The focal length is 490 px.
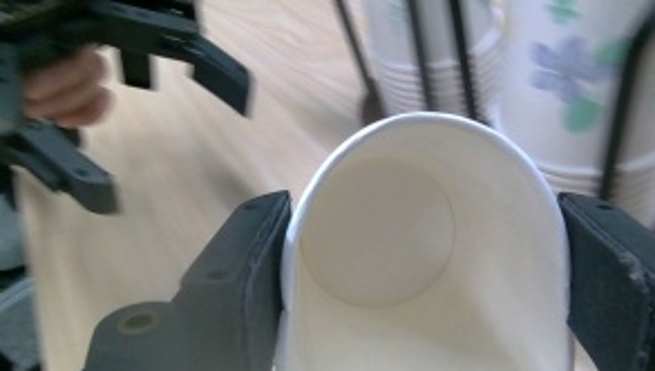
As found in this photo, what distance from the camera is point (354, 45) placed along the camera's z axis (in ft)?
0.927

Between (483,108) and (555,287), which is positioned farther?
(483,108)

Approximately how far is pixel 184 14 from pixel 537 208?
0.732ft

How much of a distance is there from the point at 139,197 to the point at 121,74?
101mm

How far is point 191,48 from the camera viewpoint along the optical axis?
24.4 centimetres

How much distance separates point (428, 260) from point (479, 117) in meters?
0.083

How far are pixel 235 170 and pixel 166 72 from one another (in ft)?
0.537

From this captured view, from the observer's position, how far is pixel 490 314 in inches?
4.58

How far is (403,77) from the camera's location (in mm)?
245

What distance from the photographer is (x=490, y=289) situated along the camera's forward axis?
11.9 cm

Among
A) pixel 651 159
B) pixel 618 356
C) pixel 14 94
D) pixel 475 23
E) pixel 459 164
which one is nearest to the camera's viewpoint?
pixel 618 356

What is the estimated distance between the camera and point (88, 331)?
27.0cm

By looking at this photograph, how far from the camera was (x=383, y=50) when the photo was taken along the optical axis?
0.244 m

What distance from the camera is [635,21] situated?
124 mm

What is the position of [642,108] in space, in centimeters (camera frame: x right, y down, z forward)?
(9.7, -2.4, 14.1)

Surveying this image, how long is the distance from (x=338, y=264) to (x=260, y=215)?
60 mm

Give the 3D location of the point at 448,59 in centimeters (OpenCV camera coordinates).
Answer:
(5.8, -6.1, 23.1)

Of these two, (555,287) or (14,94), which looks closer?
(555,287)

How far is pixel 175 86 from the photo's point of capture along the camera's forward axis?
0.416 m

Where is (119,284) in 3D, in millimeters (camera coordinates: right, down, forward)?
(-116, 56, 286)

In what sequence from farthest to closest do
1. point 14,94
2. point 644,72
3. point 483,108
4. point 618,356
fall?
point 483,108 → point 14,94 → point 644,72 → point 618,356

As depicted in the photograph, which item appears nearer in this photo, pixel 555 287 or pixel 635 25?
pixel 555 287

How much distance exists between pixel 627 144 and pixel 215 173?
0.245 meters
